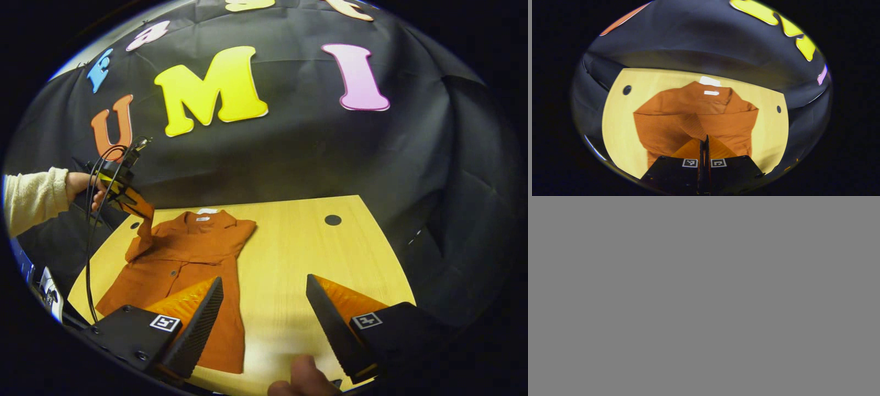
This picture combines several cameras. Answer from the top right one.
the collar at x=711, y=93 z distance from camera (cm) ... 34.7
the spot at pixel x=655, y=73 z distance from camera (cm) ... 33.2
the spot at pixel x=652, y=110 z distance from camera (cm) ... 27.3
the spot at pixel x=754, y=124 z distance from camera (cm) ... 33.2
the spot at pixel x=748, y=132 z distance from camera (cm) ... 31.5
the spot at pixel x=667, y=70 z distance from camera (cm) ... 34.8
